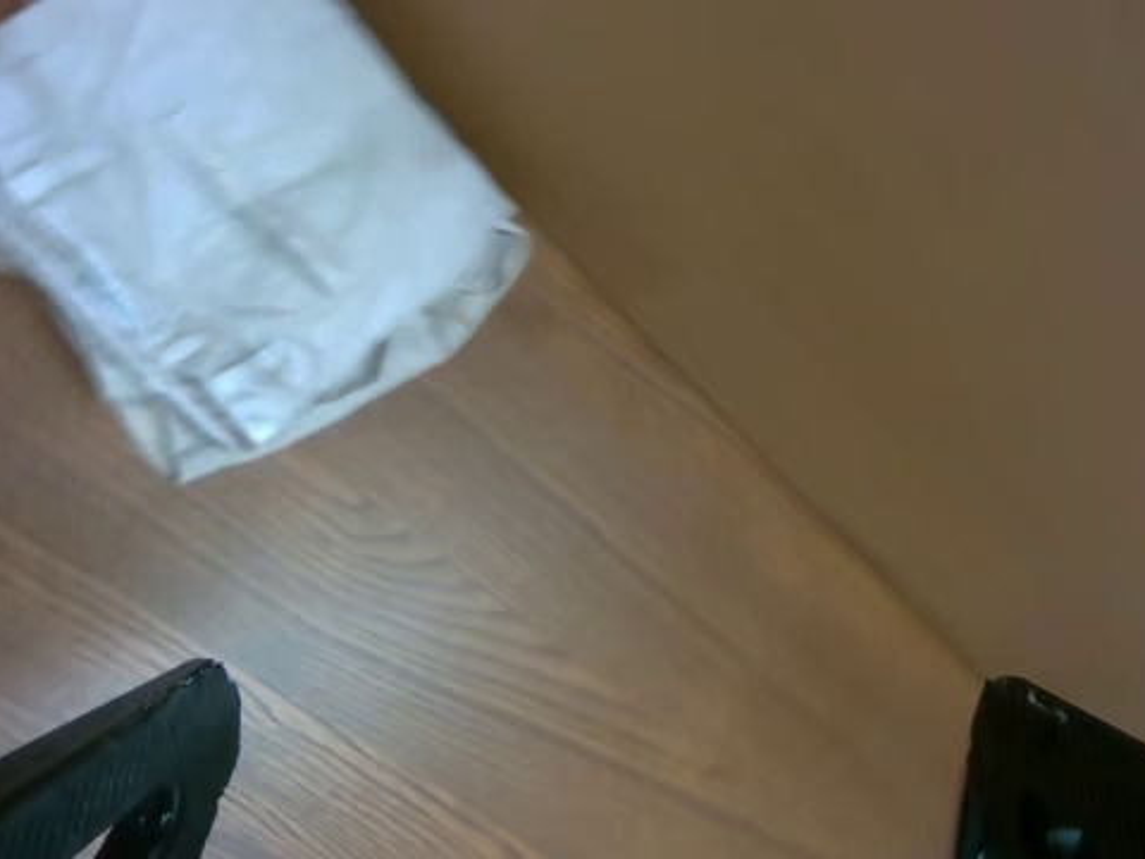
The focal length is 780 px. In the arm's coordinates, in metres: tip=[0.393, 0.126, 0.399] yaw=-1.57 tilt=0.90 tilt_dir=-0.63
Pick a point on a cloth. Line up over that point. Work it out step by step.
Cloth: at (184, 156)
Spot straight below the gripper: (153, 629)
Error right in the picture ≈ -0.022 m (measured in the arm's xy plane; from this camera angle, the point appears right of the landing spot)
Error up in the picture ≈ 0.252 m
Picture right, in the arm's axes = (cos(yaw), sin(yaw)) = (cos(-1.57), sin(-1.57)) = (0.001, -1.000)
Picture up, in the arm's axes = (-sin(yaw), cos(yaw)) = (1.000, 0.001)
Move = error right * picture right + error up * picture up = -0.022 * (0.001, -1.000) + 0.252 * (1.000, 0.001) = (0.252, 0.022) m
Target = tip + move = (0.393, 0.126) + (0.252, 0.022) = (0.645, 0.148) m
Distance to move = sqrt(0.252^2 + 0.022^2) = 0.253 m
Lined up before moving (within 0.02 m)? 0.253 >= 0.02, so no
